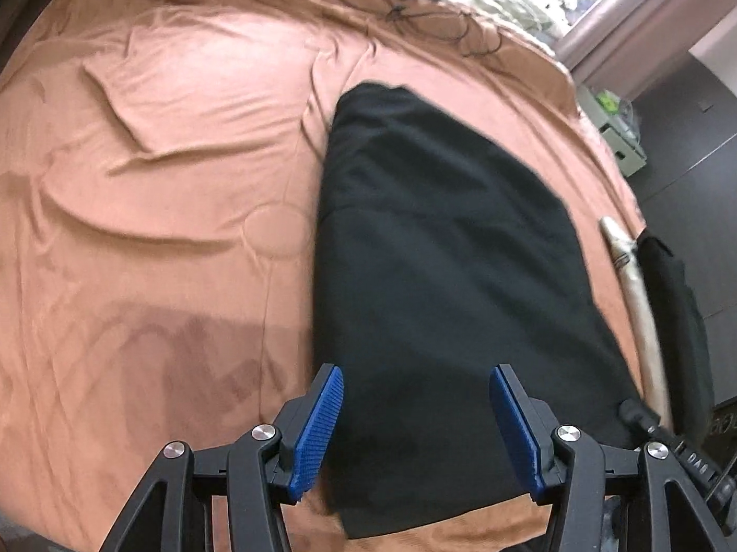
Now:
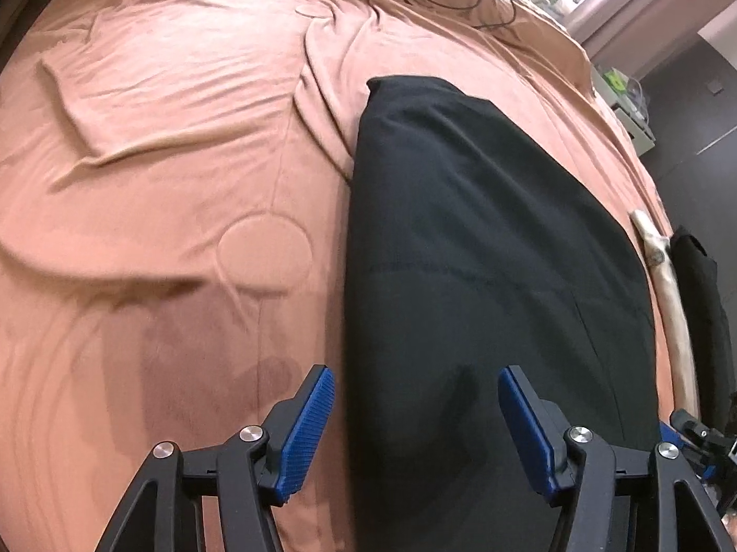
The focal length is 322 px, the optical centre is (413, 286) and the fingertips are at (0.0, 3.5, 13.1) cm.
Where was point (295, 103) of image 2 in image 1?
[303, 124]
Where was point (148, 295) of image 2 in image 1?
[191, 251]
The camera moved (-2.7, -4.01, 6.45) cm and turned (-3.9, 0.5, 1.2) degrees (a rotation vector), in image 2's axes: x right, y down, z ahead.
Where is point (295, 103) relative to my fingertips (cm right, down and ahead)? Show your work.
In image 1: (303, 124)
Lens distortion: too large to triangulate
Depth by eye ≈ 22.1 cm
Right of the camera ≈ -9.7 cm
Down from the camera ≈ -15.2 cm
Offset = (right, down, depth) − fingertips = (-9.7, -15.2, 22.1) − (0.0, 3.5, 13.1) = (-9.7, -18.7, 9.0) cm
Between the fingers? no
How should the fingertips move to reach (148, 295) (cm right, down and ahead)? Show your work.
In image 1: (191, 251)
Lens distortion: too large to triangulate
Depth by eye ≈ 13.0 cm
Right of the camera ≈ -14.3 cm
Down from the camera ≈ 0.4 cm
Offset = (right, down, depth) − fingertips = (-14.3, 0.4, 13.0) − (0.0, 3.5, 13.1) = (-14.3, -3.1, -0.1) cm
Between the fingers? no
